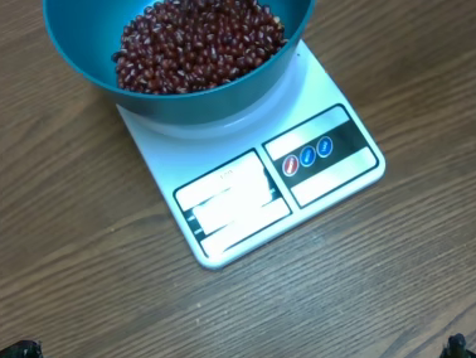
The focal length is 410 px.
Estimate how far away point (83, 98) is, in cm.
34.6
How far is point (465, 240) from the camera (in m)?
0.288
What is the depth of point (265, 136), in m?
0.298
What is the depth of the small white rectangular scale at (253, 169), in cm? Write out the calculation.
Real span ≈ 15.2 cm
Edges: (161, 192), (343, 95)
Span in pixels = √((343 - 161)² + (192 - 95)²) = 206 px
Distance = focal length × real span / span in pixels = 410 × 15.2 / 206 = 30.3 cm
